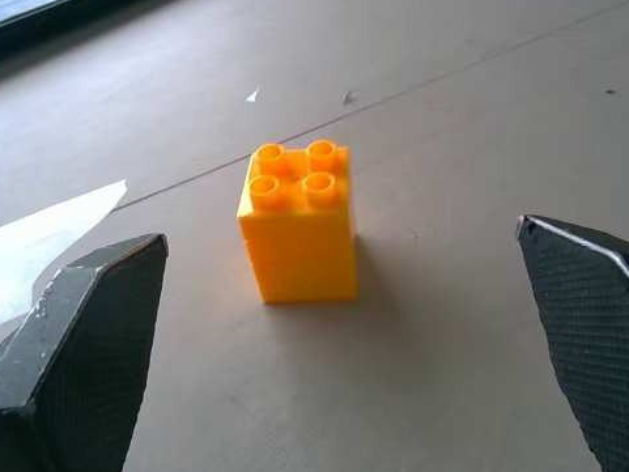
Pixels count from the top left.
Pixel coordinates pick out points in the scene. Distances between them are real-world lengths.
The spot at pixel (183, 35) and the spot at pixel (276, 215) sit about 0.266m from each other.
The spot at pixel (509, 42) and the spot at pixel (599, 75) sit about 0.054m from each other.
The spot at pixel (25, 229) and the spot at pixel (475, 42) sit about 0.249m from each other.
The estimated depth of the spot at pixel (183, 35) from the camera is 0.358m.
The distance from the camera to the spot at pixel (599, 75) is 0.240m.
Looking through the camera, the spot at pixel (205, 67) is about 0.317m away.
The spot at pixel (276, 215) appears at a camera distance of 0.145m.
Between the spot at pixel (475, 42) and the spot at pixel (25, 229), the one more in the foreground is the spot at pixel (25, 229).
